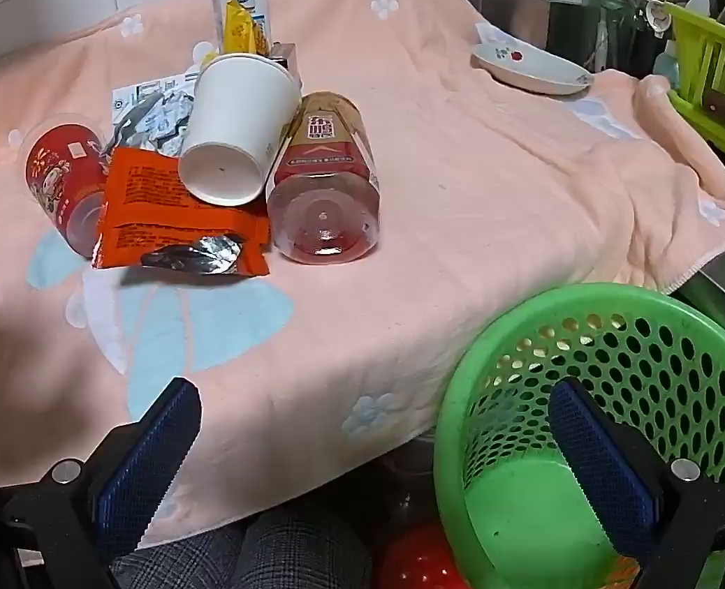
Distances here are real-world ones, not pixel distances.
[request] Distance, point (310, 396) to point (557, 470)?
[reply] 361 millimeters
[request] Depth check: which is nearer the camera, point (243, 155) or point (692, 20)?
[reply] Point (243, 155)
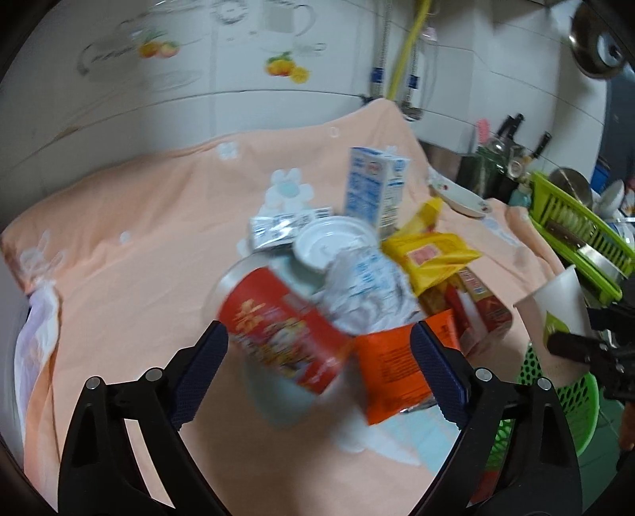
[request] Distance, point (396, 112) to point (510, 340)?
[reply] 520 millimeters
